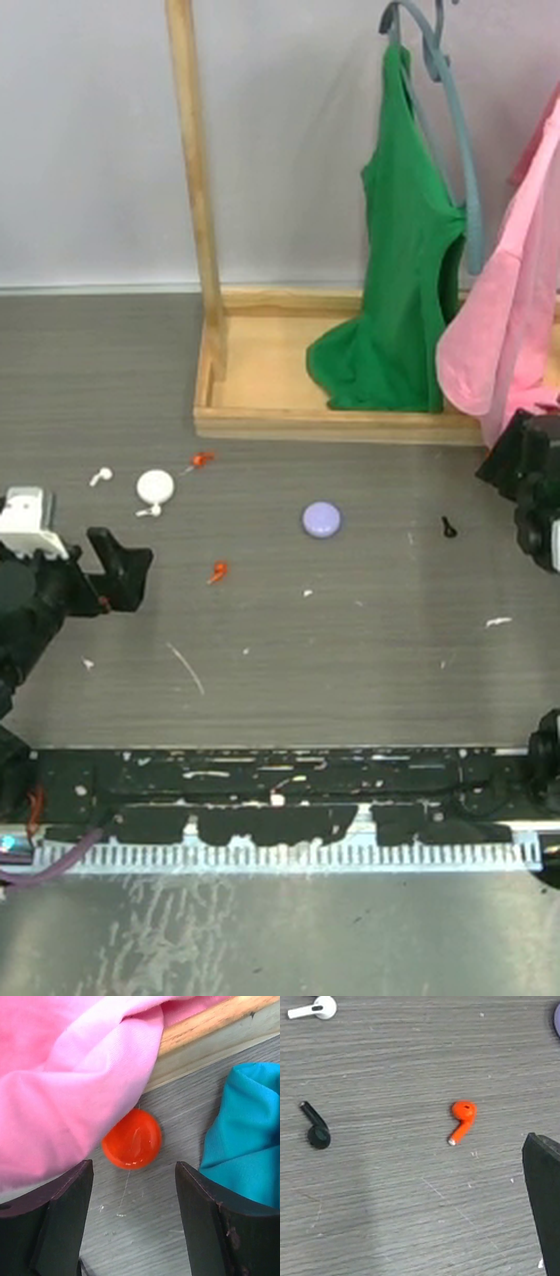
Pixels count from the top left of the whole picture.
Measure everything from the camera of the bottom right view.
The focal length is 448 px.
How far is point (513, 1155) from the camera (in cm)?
32.0
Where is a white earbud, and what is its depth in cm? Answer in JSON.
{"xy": [313, 1009], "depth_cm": 29.4}
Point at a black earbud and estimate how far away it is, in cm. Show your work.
Position in the image: (315, 1128)
Edges: (306, 1101), (322, 1149)
Apparent span = sqrt((322 - 306)^2 + (1149 - 1101)^2) = 51 px
True span ≈ 3.2 cm
Depth = focal length * true span / apparent span = 448 * 3.2 / 51 = 28.1 cm
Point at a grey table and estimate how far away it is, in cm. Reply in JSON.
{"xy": [510, 1270], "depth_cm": 29.0}
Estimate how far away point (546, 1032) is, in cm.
37.1
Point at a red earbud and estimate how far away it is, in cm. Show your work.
Position in the image: (462, 1118)
Edges: (460, 1140), (464, 1099)
Apparent span = sqrt((464 - 460)^2 + (1140 - 1099)^2) = 41 px
True span ≈ 2.8 cm
Depth = focal length * true span / apparent span = 448 * 2.8 / 41 = 30.6 cm
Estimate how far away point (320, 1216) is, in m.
0.26
